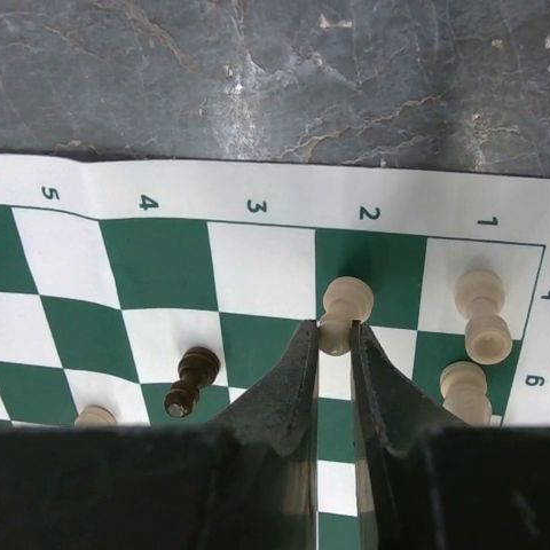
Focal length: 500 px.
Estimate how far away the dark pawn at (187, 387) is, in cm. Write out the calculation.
Physical size ≈ 2.8 cm
Edges: (172, 415), (208, 350)
Apparent size = sqrt((208 - 172)^2 + (415 - 350)^2) = 74 px
Distance = focal length * physical size / apparent size = 500 * 2.8 / 74 = 18.9 cm
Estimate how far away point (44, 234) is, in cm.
17.8
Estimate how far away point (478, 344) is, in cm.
14.2
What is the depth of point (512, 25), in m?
0.13
